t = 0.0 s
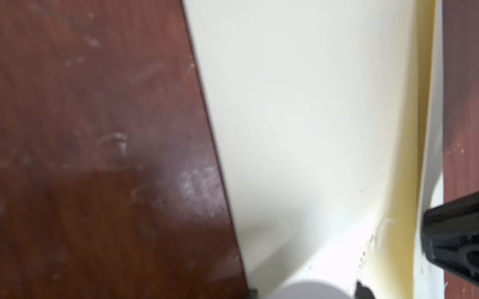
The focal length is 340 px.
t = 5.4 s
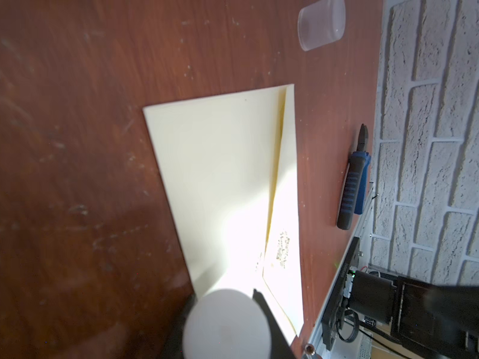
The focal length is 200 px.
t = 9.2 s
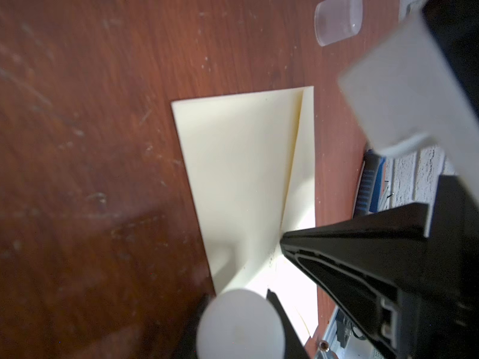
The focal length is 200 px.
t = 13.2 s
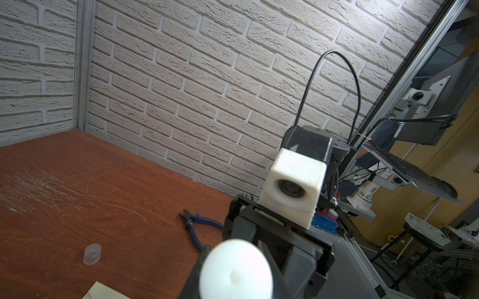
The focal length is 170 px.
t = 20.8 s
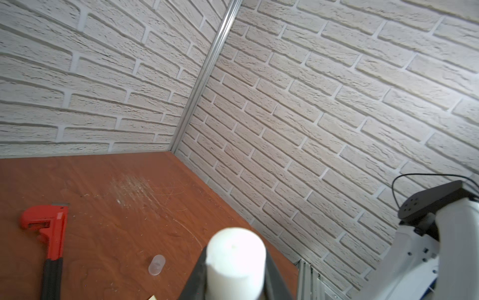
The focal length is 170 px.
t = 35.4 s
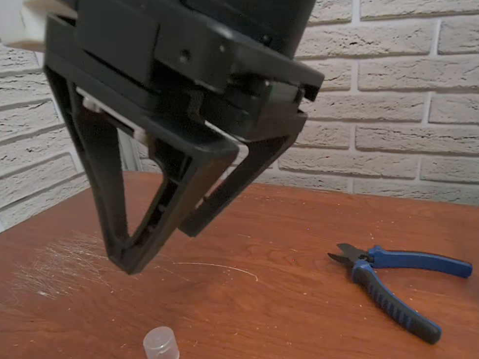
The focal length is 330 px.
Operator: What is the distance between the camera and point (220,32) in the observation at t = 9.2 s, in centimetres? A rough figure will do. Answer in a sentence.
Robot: I'd estimate 9 cm.
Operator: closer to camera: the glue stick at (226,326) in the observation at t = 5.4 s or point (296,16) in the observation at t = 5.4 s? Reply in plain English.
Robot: Going with the glue stick at (226,326) in the observation at t = 5.4 s.
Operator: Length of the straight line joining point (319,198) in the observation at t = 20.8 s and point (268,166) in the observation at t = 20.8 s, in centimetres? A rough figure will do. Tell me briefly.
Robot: Somewhere around 21 cm.
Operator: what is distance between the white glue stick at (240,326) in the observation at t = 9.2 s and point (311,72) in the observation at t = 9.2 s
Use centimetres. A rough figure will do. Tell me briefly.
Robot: Close to 16 cm.
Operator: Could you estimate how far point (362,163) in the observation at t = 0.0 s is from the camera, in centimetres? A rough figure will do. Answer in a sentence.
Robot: The camera is 12 cm from point (362,163) in the observation at t = 0.0 s.
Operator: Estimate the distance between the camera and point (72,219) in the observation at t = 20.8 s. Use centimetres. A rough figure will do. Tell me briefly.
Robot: 35 cm.
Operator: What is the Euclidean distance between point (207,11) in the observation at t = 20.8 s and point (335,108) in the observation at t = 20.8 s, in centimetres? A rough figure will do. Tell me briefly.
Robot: Roughly 56 cm in a straight line.
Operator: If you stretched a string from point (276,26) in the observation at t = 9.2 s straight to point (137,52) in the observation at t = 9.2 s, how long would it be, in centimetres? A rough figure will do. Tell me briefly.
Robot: Best guess: 9 cm.
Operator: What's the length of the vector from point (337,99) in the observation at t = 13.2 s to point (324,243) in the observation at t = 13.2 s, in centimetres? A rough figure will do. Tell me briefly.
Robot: roughly 58 cm
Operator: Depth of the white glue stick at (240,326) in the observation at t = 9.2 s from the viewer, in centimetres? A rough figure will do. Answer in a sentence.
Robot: The camera is 5 cm from the white glue stick at (240,326) in the observation at t = 9.2 s.
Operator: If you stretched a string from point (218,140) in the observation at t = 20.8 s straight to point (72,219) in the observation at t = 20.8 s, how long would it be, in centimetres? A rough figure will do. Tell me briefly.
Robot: Close to 52 cm.
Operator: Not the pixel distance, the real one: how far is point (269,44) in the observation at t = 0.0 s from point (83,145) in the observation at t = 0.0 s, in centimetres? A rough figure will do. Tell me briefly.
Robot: Roughly 5 cm in a straight line.
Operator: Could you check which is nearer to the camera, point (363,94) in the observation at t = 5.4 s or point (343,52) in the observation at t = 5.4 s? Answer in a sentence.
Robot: Point (343,52) in the observation at t = 5.4 s is nearer.
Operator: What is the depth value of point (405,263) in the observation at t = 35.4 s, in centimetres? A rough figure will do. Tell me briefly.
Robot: Roughly 35 cm.
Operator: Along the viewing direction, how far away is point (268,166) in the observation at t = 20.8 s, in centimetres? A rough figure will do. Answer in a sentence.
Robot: I'd estimate 67 cm.
